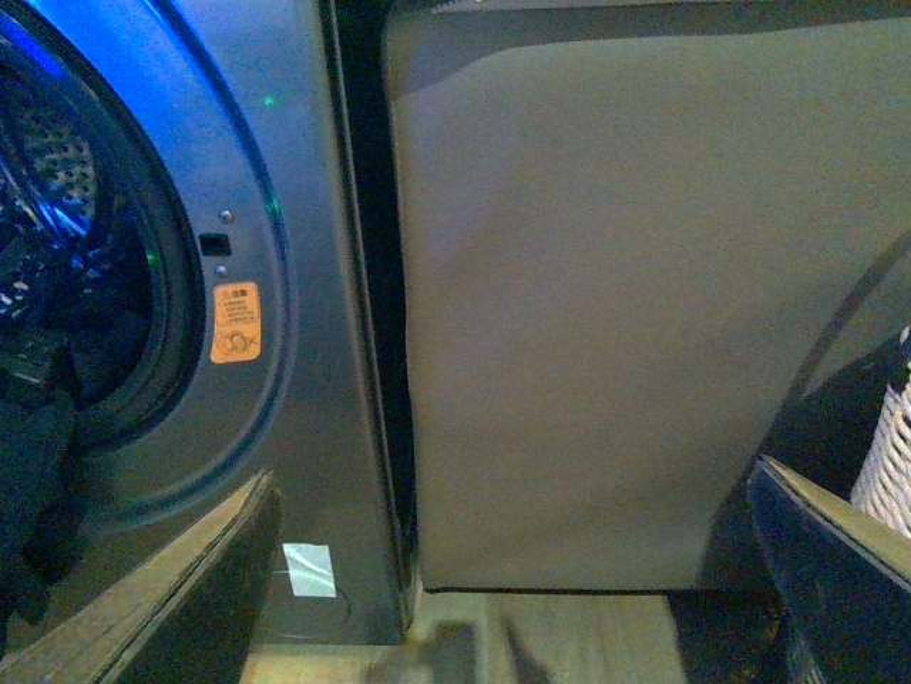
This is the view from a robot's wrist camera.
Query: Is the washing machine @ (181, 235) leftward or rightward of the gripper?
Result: Left
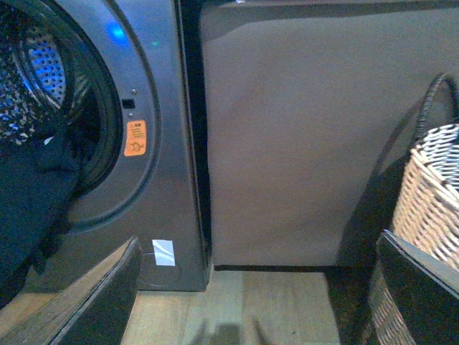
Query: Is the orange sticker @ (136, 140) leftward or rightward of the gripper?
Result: Left
